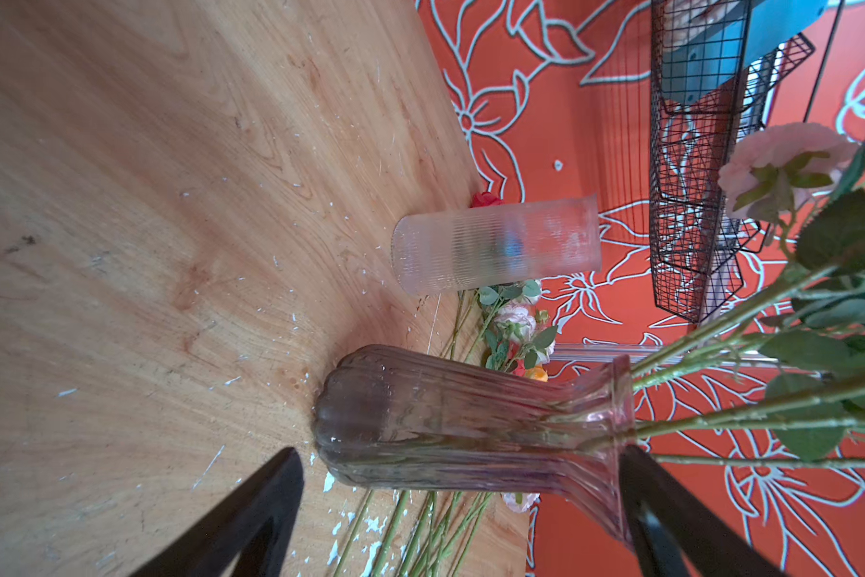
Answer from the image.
The left/right gap between the gripper fingers and the brown-tinted ribbed vase measures 21 mm to the left.
Along the gripper's pointing direction, the brown-tinted ribbed vase lies ahead of the fingertips by 90 mm.
